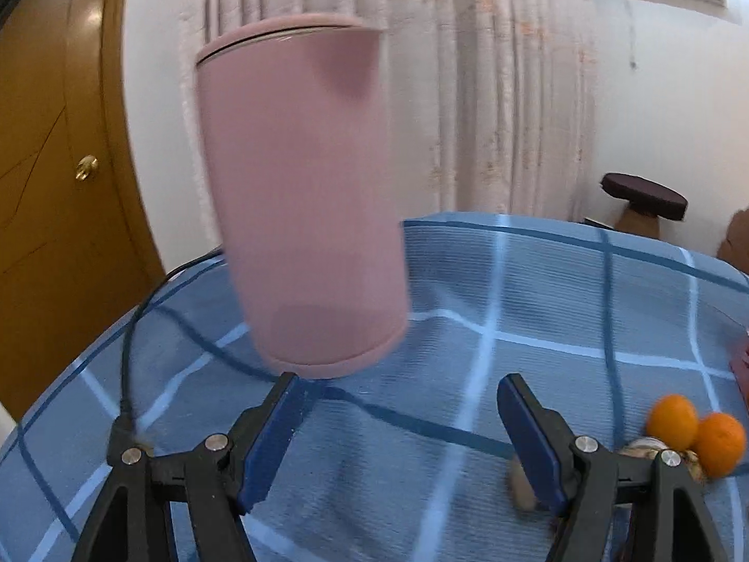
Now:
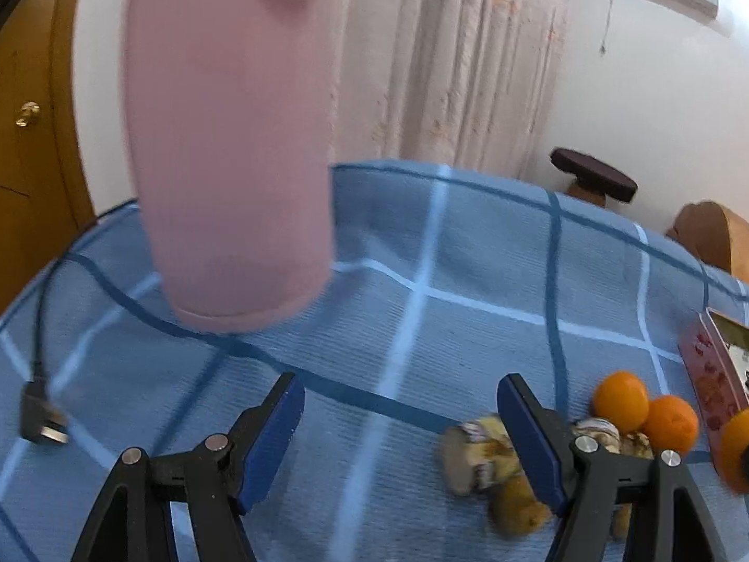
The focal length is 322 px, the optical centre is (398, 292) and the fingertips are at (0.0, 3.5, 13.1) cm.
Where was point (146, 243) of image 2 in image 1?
[233, 296]
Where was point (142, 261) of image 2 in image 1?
[229, 312]
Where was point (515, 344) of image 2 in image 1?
[577, 377]
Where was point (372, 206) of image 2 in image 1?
[440, 259]
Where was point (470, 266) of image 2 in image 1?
[532, 308]
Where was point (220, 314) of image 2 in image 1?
[309, 361]
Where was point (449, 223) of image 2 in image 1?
[511, 270]
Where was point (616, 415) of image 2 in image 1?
[666, 434]
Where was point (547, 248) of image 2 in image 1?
[601, 284]
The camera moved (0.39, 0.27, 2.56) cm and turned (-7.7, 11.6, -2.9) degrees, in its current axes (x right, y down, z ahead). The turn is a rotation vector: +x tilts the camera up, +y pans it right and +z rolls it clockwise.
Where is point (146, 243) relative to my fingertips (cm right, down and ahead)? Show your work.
In image 1: (233, 296)
Lens distortion: too large to triangulate
Depth by eye ≈ 21.5 cm
Right of the camera ≈ -22.0 cm
Down from the camera ≈ -4.3 cm
Offset = (right, down, depth) - fingertips = (-22.0, -4.3, 21.5) - (0.0, 3.5, 13.1) = (-22.0, -7.8, 8.4) cm
Would the fingertips close on that exact spot? no
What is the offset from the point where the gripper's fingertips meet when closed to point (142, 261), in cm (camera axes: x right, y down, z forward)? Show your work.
In image 1: (229, 312)
Lens distortion: too large to triangulate
Depth by eye ≈ 20.4 cm
Right of the camera ≈ -21.3 cm
Down from the camera ≈ -2.6 cm
Offset = (right, down, depth) - fingertips = (-21.3, -2.6, 20.4) - (0.0, 3.5, 13.1) = (-21.3, -6.1, 7.3) cm
Would the fingertips close on that exact spot? no
